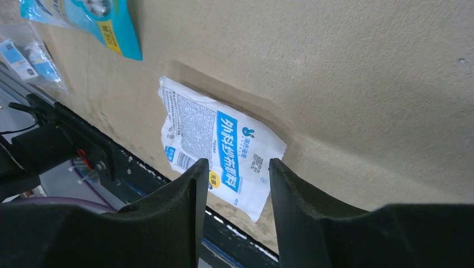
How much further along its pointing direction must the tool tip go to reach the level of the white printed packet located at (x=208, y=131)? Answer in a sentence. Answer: Counting only the direction the gripper points, the white printed packet located at (x=208, y=131) is ahead of the jaw tips by 3.7 centimetres.
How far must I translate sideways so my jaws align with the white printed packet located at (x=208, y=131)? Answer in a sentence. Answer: Taken left-right from the claw, the white printed packet located at (x=208, y=131) is located 2.3 centimetres left.
